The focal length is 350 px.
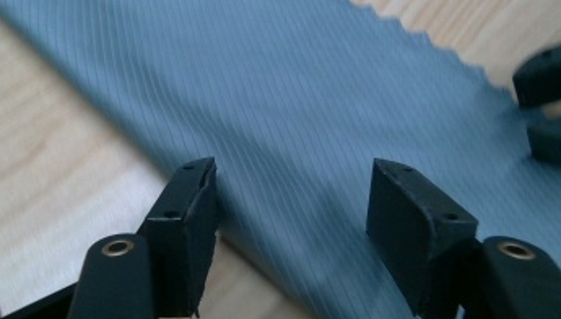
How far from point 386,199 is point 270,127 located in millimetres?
45

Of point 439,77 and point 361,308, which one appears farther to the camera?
point 439,77

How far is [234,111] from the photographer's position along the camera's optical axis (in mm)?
118

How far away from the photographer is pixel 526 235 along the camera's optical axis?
0.105m

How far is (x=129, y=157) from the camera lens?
122mm

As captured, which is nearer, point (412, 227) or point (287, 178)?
point (412, 227)

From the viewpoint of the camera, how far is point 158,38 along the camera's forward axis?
13.7 centimetres

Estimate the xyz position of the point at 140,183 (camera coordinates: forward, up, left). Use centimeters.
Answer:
(11.8, -0.8, 4.8)

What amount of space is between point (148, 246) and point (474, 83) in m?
0.136

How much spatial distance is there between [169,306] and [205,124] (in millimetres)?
61

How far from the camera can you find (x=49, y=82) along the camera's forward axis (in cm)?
13.3

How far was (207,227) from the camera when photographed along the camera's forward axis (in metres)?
0.085

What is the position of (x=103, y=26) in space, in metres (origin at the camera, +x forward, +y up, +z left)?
(0.142, 0.055, 0.074)

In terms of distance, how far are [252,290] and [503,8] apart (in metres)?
0.174

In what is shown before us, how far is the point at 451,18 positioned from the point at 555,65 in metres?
0.055

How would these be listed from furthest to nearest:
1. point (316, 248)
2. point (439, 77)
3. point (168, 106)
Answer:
point (439, 77)
point (168, 106)
point (316, 248)

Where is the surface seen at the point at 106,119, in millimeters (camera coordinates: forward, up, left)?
(128, 15, 65)

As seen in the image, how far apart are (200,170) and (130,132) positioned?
0.049 meters

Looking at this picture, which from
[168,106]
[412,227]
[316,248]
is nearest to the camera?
[412,227]

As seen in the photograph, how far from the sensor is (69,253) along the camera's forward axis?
0.105 metres

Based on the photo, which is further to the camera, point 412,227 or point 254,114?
point 254,114

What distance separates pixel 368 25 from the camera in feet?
0.520

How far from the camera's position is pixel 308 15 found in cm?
15.7
